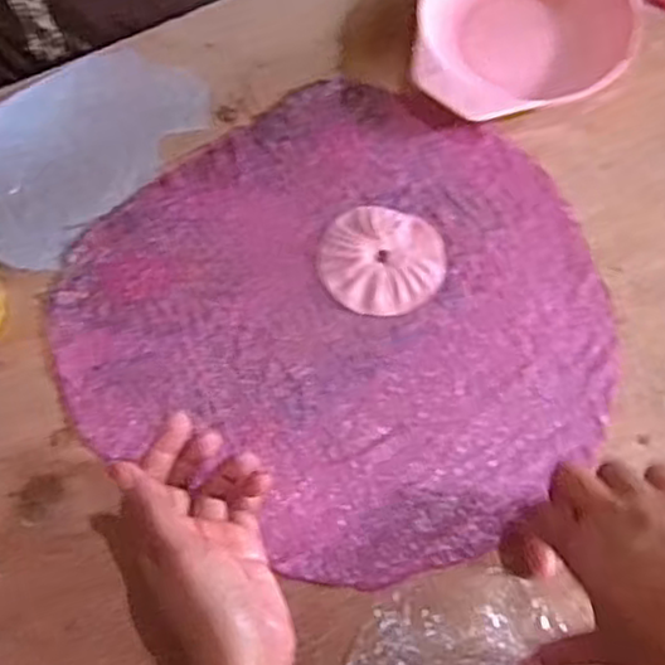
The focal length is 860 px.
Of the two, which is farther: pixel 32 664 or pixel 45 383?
pixel 45 383

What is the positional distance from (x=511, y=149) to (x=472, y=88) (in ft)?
0.16

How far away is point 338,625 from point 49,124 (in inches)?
15.77

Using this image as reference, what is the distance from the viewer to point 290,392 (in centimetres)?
52.3

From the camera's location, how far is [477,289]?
0.56 m

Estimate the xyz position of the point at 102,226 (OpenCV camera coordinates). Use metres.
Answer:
(-0.154, -0.071, 0.571)

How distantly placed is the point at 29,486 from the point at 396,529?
0.708 feet

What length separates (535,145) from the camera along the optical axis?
614 mm

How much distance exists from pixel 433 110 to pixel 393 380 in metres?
0.21

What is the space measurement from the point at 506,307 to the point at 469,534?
0.495 feet

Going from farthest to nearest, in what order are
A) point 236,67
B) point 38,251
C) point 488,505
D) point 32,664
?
point 236,67 > point 38,251 > point 488,505 > point 32,664

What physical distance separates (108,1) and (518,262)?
13.78 inches

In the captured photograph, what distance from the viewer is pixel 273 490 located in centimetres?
48.9

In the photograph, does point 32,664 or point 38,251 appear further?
point 38,251

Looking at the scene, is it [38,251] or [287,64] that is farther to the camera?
[287,64]

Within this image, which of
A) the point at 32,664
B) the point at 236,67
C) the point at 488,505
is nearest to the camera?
the point at 32,664

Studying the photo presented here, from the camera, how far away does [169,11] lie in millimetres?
664

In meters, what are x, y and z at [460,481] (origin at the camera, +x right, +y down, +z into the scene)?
(0.075, 0.088, 0.506)

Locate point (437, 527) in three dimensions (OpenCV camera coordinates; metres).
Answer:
(0.060, 0.112, 0.492)

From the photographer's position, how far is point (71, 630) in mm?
457

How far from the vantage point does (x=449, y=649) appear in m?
0.47

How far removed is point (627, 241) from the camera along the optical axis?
1.912 feet

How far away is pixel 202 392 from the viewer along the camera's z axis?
521 mm
